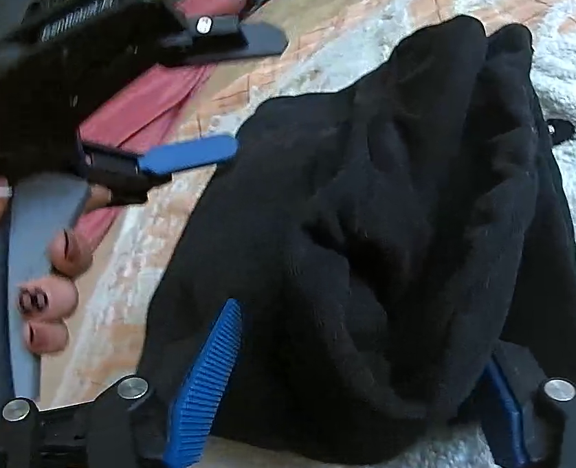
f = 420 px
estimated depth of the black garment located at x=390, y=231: 122 mm
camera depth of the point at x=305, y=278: 123 mm
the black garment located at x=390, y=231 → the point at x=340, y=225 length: 15 mm
